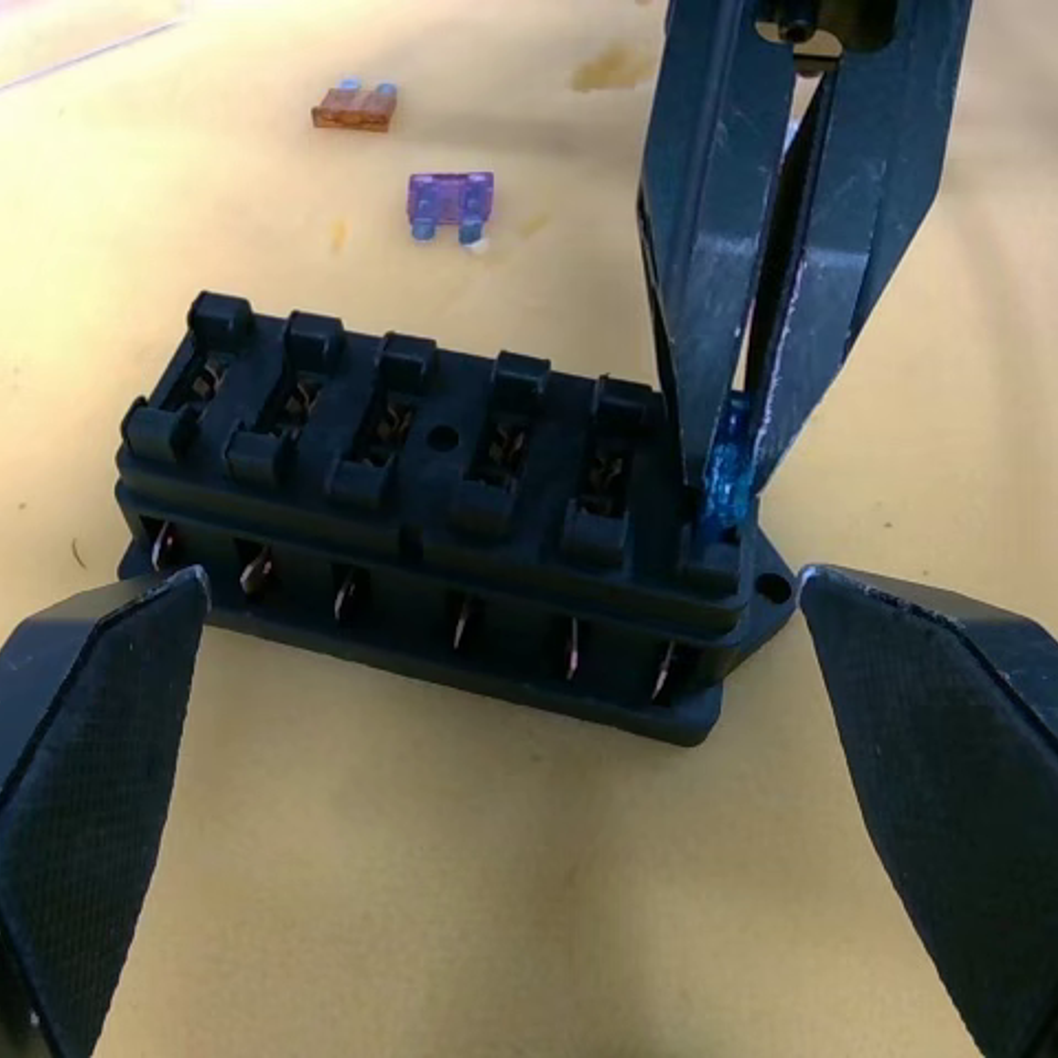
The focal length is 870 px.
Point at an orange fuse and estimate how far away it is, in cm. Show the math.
Position in the image: (351, 104)
Edge pixels: (321, 102), (396, 108)
Apparent size = √((396 − 321)² + (108 − 102)²) = 75 px
Actual size ≈ 2.0 cm
Distance = focal length × actual size ÷ apparent size = 870 × 2.0 ÷ 75 = 23.2 cm
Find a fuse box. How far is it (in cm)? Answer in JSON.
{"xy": [437, 516], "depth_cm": 12.3}
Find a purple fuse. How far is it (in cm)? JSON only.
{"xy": [455, 206], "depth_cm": 19.7}
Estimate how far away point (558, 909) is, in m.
0.120
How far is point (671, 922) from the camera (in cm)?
11.8
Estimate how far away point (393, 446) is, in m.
0.132
